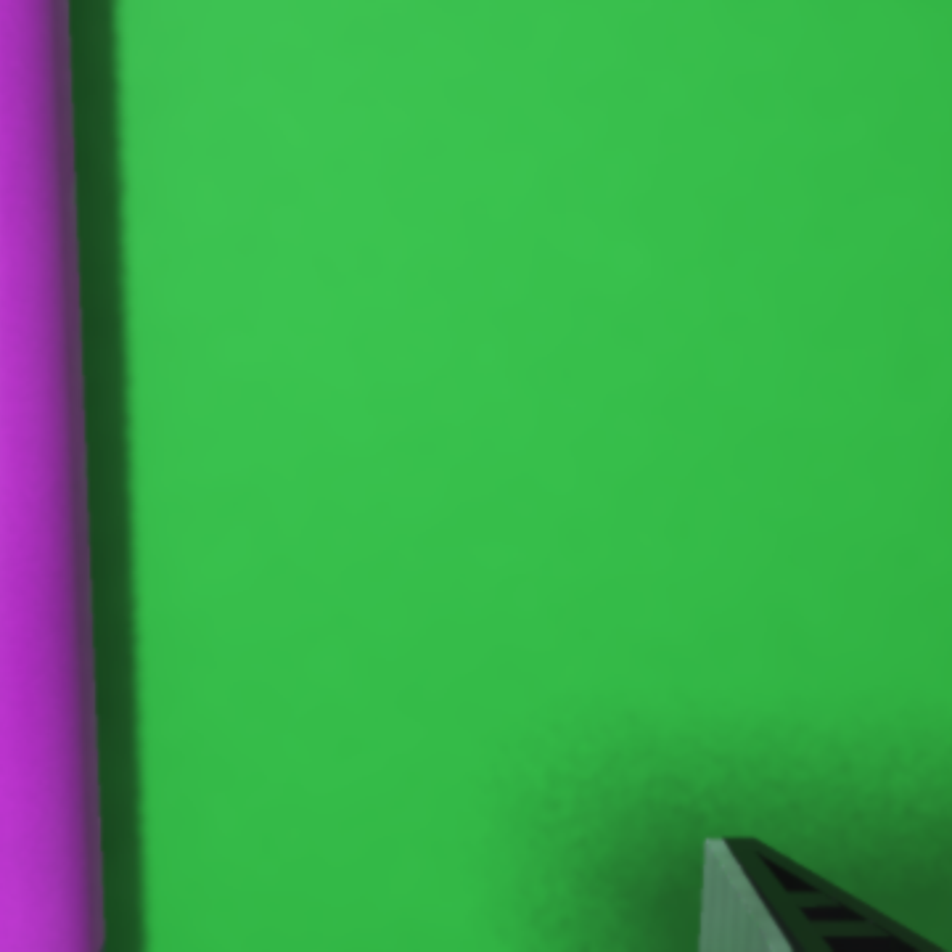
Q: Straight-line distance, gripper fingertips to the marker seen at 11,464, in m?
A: 0.045 m
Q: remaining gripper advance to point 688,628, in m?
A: 0.018 m
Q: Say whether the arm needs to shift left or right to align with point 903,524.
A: Right
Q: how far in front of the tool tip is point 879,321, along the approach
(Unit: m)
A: 0.020 m
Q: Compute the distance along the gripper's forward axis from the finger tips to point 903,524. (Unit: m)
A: 0.019 m
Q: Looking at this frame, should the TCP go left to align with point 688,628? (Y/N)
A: N
